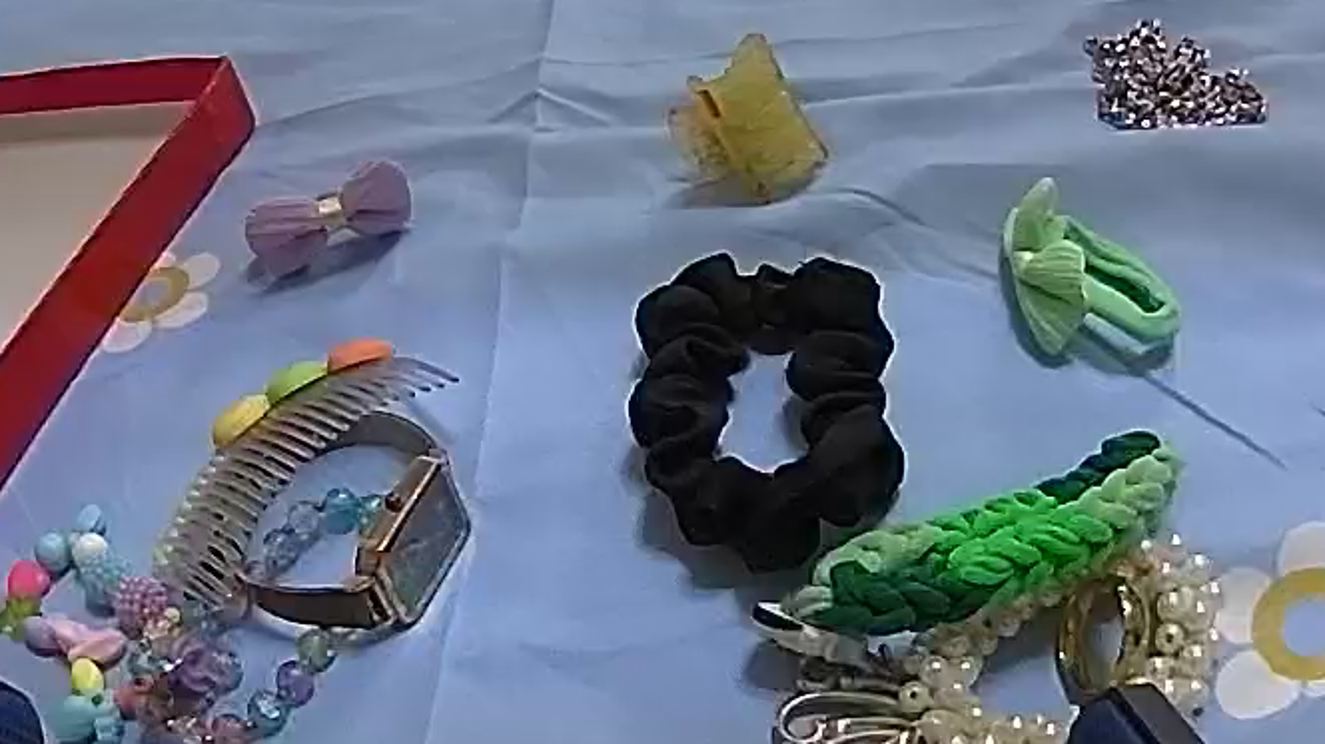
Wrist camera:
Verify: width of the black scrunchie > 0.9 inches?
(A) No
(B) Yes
(B) Yes
